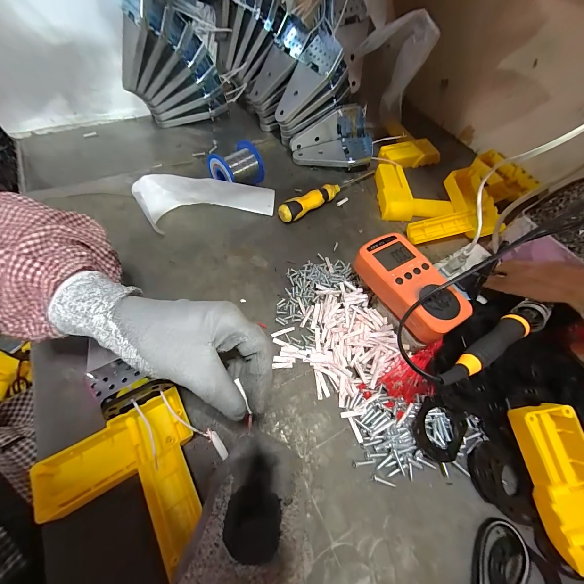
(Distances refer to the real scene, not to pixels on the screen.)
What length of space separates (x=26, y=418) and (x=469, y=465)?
1.953 feet

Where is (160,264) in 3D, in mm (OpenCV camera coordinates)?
(-169, -35, 352)

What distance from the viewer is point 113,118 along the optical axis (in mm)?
507

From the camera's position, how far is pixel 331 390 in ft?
0.95

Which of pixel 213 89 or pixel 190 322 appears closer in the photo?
pixel 190 322

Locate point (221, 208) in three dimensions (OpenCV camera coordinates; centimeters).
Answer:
(-10.7, -12.7, 41.4)

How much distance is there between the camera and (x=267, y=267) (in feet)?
1.21

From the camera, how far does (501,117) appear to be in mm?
483

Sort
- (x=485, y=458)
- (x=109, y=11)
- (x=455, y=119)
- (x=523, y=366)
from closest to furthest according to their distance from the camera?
(x=485, y=458) < (x=523, y=366) < (x=109, y=11) < (x=455, y=119)

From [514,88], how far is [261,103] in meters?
0.44

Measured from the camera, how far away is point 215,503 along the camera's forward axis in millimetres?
163

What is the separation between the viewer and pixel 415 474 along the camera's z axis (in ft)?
0.83

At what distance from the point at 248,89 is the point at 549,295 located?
59.5 centimetres

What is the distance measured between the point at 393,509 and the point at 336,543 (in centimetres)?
5.8

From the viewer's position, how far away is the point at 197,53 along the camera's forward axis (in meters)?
0.45

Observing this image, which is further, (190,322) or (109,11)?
(109,11)

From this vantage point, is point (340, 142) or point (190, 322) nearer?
point (190, 322)

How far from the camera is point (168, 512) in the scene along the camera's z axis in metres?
0.21

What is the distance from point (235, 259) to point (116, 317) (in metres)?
0.20

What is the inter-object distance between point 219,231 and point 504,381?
1.284ft

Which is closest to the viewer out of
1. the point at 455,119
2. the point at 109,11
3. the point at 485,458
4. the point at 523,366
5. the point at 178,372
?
the point at 178,372

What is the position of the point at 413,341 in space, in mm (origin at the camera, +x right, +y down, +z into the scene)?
(135, 55, 295)

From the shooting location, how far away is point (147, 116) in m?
0.52
